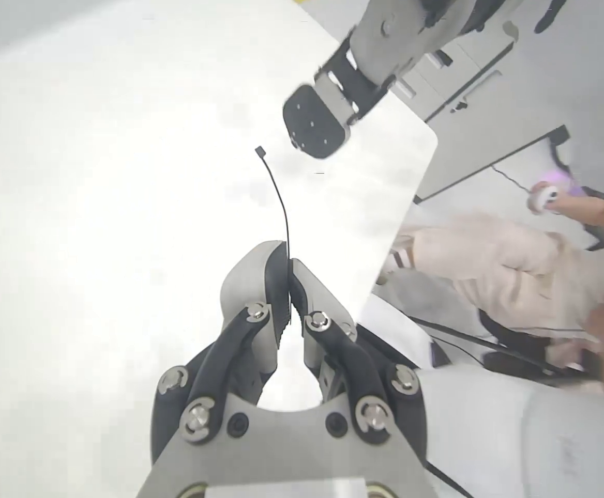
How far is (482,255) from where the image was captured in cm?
73.4

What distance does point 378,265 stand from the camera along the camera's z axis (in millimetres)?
420

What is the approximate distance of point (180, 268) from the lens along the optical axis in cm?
27.7

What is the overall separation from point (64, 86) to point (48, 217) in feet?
0.560

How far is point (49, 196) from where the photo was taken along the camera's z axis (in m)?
0.229

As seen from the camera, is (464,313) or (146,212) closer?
(146,212)

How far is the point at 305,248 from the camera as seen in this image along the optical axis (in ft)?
1.208

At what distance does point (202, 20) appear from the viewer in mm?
370

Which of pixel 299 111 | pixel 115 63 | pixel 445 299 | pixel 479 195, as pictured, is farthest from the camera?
pixel 479 195

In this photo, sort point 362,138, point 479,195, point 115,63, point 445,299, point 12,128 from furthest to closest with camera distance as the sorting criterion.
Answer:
1. point 479,195
2. point 445,299
3. point 362,138
4. point 115,63
5. point 12,128

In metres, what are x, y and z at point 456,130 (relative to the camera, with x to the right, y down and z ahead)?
(0.682, -0.533, 1.090)

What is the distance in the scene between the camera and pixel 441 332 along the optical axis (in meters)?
1.035

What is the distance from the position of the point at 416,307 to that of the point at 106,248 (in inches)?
47.05

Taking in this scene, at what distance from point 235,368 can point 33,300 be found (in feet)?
0.923

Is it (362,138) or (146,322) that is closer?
(146,322)

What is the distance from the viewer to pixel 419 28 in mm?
139

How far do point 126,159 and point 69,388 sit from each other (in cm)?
25.9

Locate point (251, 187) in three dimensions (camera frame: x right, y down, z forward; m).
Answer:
(-0.081, -0.095, 0.347)

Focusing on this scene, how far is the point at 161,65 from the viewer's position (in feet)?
1.054

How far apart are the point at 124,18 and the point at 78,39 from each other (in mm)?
76

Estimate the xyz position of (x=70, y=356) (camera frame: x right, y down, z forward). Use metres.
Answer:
(-0.232, 0.107, 0.210)

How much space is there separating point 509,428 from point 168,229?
0.495 metres
